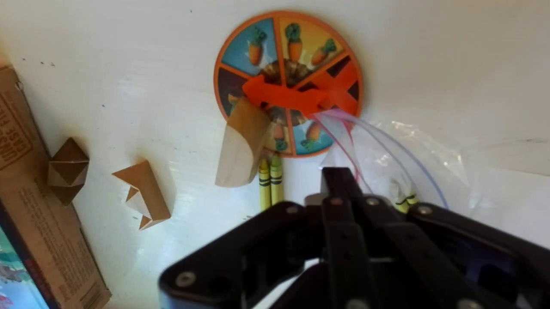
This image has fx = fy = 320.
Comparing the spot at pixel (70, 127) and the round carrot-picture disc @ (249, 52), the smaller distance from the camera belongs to the round carrot-picture disc @ (249, 52).
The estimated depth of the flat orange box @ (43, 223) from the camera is 11.4 inches.
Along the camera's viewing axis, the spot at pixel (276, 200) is 9.5 inches out.
